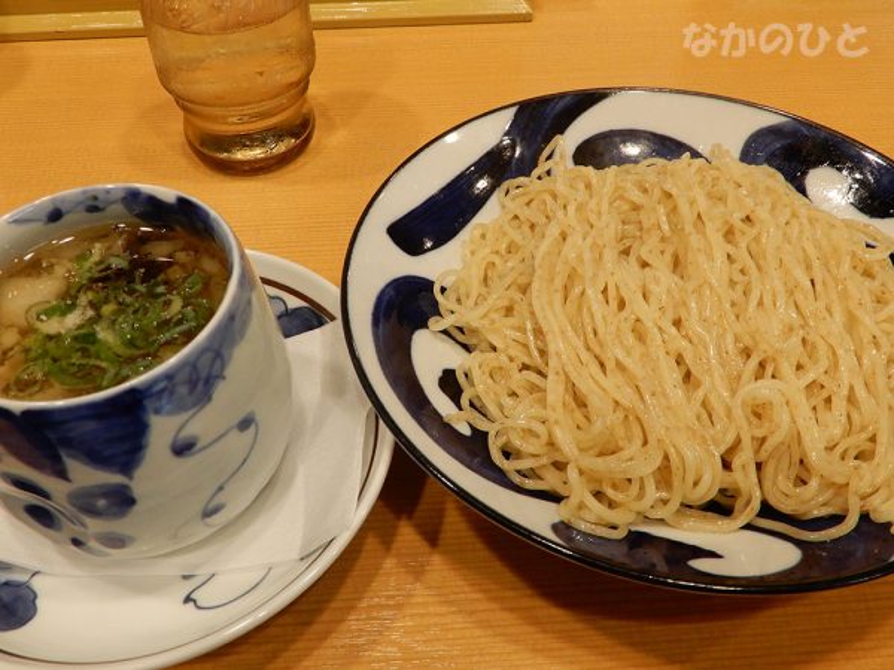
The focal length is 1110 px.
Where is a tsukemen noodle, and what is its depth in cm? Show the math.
Location: (680, 349)
Endpoints: (443, 273), (890, 420)
Span in the image = √((890 - 443)² + (420 - 273)²) = 471 px
Actual span ≈ 17.5 cm
Depth = focal length · actual span / span in the image = 1110 · 17.5 / 471 = 41.2 cm
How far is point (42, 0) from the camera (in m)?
0.606
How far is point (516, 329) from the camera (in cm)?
42.9
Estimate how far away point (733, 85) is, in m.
0.589
